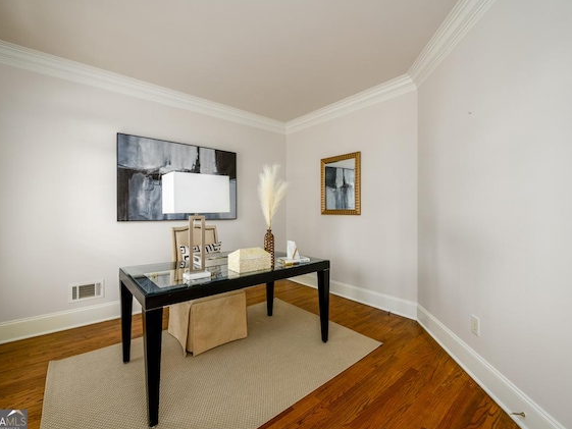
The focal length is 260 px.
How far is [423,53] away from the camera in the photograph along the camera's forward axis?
2357 millimetres

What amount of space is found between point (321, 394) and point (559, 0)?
2379 millimetres

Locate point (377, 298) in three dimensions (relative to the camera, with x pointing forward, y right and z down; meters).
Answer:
(3.09, 1.08, 0.98)

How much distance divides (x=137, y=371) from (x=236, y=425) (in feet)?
2.99

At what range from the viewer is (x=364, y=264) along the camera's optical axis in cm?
327

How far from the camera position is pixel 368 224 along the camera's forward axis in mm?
3219

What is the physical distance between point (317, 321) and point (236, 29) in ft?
8.96

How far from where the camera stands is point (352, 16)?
6.40 ft

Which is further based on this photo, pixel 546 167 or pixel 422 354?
pixel 422 354

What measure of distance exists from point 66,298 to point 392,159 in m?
3.64

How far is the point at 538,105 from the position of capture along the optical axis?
131 centimetres

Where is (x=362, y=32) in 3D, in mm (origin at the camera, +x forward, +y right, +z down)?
(2118, 621, -1478)

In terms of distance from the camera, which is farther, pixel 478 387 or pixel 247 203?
pixel 247 203

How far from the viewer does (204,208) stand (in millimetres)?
1564

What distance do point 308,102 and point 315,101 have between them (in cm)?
10

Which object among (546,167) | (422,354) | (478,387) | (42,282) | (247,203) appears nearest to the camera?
(546,167)

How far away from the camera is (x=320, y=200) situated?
3.80 metres

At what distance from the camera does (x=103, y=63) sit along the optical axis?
256 cm

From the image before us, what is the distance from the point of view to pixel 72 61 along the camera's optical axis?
99.5 inches

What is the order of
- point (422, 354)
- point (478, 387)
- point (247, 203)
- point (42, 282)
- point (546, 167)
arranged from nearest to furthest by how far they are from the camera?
point (546, 167)
point (478, 387)
point (422, 354)
point (42, 282)
point (247, 203)

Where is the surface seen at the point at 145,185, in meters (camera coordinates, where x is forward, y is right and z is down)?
(2.94, -1.56, -0.32)

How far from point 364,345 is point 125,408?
1.71m
